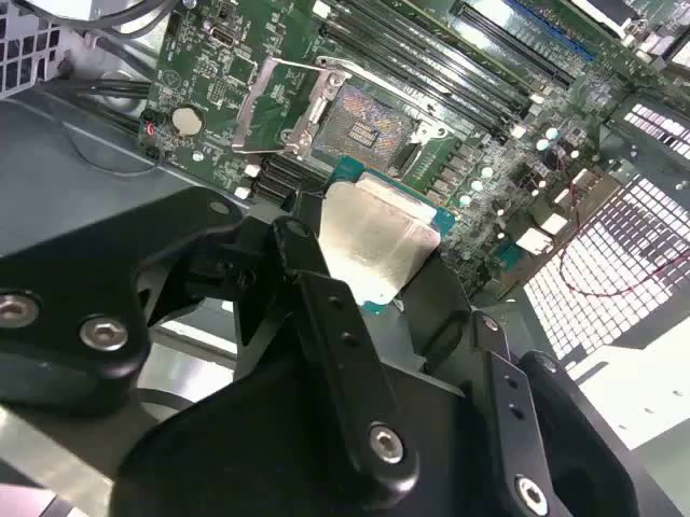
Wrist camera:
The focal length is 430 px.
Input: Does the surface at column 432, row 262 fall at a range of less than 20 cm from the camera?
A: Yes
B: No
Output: A
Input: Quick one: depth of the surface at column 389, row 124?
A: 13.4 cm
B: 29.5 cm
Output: B
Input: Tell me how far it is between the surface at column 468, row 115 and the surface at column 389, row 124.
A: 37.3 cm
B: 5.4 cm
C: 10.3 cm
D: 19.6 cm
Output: B
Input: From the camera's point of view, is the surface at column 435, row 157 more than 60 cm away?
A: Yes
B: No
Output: B
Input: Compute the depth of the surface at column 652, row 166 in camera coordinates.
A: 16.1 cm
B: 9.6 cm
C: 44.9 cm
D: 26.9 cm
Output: D
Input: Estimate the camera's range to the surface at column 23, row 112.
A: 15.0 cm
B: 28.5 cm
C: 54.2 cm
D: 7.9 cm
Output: B
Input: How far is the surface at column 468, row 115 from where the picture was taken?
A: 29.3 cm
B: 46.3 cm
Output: A
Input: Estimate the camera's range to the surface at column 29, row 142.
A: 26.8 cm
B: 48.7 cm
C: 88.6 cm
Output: A
